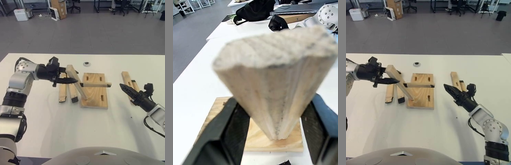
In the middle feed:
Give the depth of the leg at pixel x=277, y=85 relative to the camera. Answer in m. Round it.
0.05 meters
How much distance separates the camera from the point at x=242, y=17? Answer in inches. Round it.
33 inches
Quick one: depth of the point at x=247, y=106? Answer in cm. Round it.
7 centimeters
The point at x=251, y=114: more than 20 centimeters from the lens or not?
no
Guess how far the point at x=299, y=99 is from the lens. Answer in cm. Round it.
6 centimeters
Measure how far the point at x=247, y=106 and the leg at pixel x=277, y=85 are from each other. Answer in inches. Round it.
1 inch
